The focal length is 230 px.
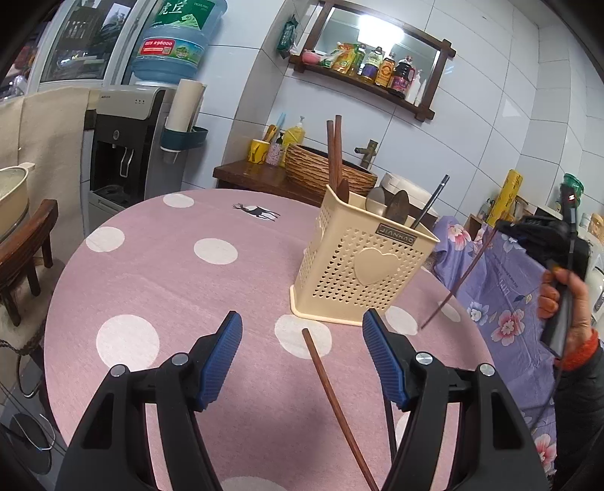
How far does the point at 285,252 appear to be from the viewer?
40.7 centimetres

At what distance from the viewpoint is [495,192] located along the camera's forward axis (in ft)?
3.33

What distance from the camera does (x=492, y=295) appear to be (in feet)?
2.47

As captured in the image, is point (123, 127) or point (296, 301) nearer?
point (296, 301)

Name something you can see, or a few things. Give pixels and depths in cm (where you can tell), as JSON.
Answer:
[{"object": "cream utensil holder", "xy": [359, 264], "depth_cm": 24.7}, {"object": "pink polka-dot tablecloth", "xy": [170, 286], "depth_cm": 24.4}, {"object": "water dispenser", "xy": [128, 150]}]

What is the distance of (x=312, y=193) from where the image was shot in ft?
2.65

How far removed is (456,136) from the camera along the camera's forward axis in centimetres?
93.7

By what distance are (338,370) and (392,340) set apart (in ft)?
0.56

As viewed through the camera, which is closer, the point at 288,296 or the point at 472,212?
the point at 288,296

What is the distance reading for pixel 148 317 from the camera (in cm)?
19.7

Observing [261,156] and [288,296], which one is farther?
[261,156]

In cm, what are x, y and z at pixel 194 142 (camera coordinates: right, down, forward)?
(-35.6, -36.7, 64.1)

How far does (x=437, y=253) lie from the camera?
2.446 feet

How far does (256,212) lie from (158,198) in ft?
0.74

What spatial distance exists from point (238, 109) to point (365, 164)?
0.63m

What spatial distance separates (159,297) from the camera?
224mm

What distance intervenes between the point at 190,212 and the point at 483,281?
1131 mm

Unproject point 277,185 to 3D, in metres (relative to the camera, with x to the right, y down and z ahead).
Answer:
(-0.085, -0.235, 0.774)
